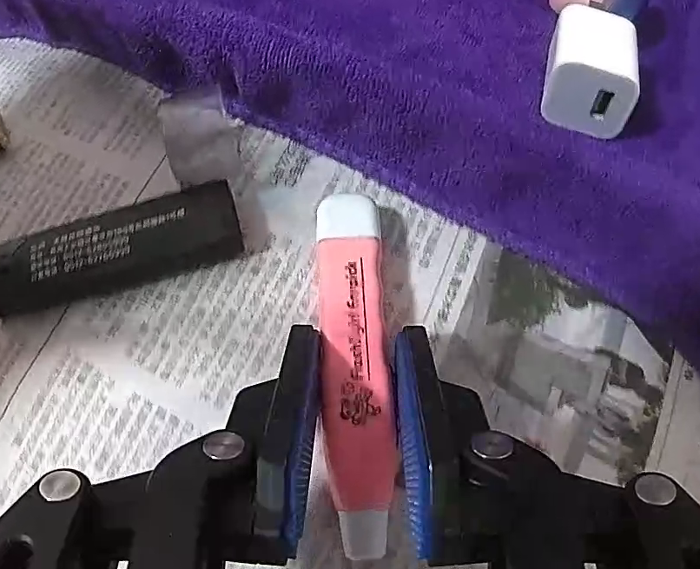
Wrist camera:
Depth to the white charger seen at (x=591, y=73), please. No need to be exact.
Close to 127 mm.

Give the depth of the spot at pixel (x=683, y=414) relative to the camera. No need to be exact.
Roughly 119 mm from the viewpoint.

Looking at this photo, what's the depth of the spot at pixel (x=115, y=436)? No need to be exact.
Roughly 122 mm from the viewpoint.

The black stick seen at (x=111, y=259) is how far from the white charger seen at (x=591, y=73)? No need to be exact.
The distance is about 138 mm.

Depth reading at the pink pen seen at (x=355, y=372)? No need to be exact.
Roughly 113 mm.

